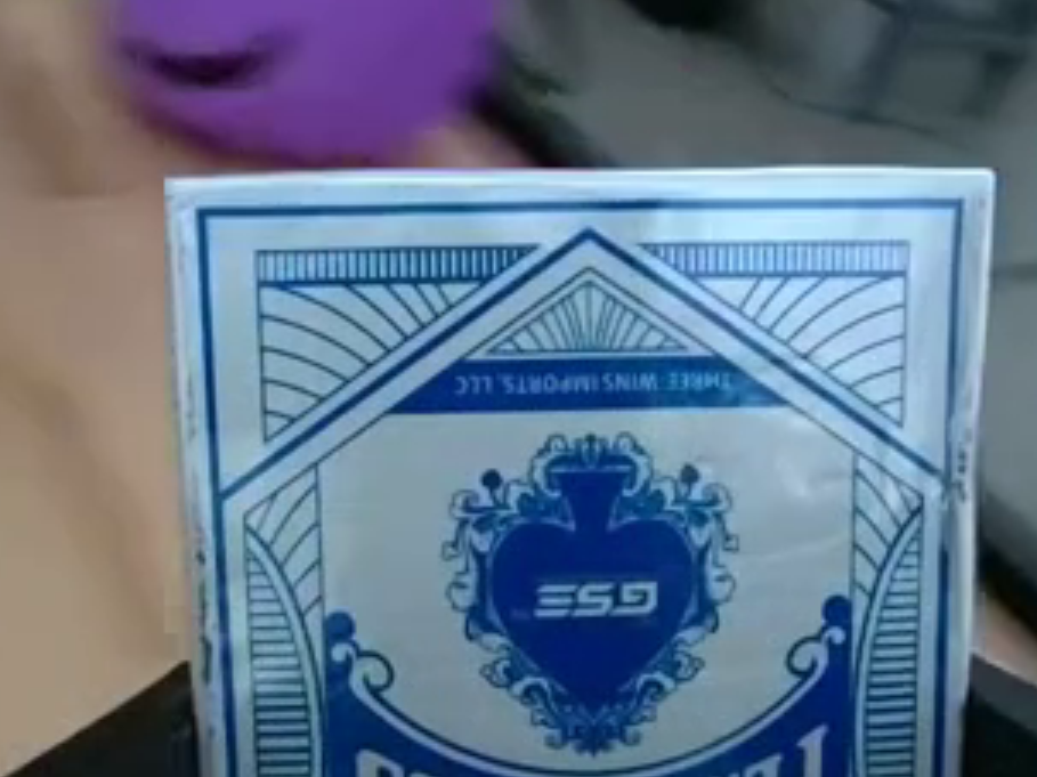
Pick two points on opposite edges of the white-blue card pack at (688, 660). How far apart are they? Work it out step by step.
Physical span ≈ 6.1 cm
Opposite edges: (196, 660), (963, 660)
Span in the image = 963 - 196 = 767 px
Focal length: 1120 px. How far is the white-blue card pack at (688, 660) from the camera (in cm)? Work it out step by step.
Depth = focal length * physical span / span in the image = 1120 * 6.1 / 767 = 8.9 cm
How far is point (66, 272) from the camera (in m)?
0.359
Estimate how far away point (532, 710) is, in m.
0.088
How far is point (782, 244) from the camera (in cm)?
8.5
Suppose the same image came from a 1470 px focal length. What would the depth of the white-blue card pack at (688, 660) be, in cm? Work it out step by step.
Depth = focal length * physical span / span in the image = 1470 * 6.1 / 767 = 11.7 cm
